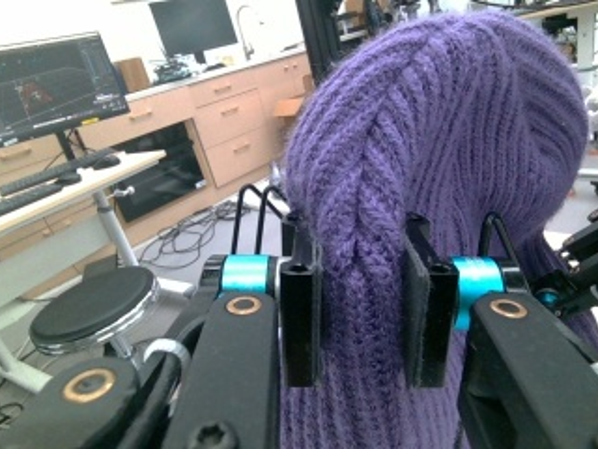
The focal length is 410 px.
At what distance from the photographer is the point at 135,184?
2.530 m

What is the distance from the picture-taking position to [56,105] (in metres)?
1.582

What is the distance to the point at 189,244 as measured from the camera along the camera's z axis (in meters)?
2.378

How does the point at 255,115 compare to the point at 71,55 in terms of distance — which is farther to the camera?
the point at 255,115

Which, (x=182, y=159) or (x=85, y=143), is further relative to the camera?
(x=182, y=159)

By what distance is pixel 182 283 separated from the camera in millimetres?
1832

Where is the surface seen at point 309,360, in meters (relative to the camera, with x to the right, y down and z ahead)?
(0.002, 0.027, 0.081)

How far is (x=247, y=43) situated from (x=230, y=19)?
0.229 metres

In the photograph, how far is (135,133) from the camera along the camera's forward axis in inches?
95.14

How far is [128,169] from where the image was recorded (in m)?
1.435

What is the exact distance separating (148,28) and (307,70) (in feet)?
4.023

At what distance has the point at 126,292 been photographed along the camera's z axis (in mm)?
1069

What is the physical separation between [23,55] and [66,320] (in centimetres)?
106.9

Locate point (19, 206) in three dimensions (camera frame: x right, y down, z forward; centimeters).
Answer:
(-84.5, -5.4, 124.9)

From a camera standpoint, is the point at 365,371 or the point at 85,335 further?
the point at 85,335

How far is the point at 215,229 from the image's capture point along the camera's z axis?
2490 millimetres

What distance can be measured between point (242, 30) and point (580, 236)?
138.99 inches
